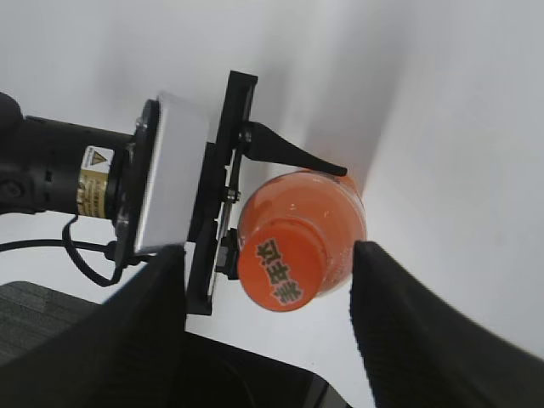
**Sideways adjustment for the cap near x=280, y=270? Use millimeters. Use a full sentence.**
Measured left/right from the fingertips, the cap near x=280, y=270 sits 4 millimeters to the right.

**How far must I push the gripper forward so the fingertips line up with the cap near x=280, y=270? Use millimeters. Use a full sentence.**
Along the gripper's pointing direction, the cap near x=280, y=270 lies ahead of the fingertips by 16 millimeters.

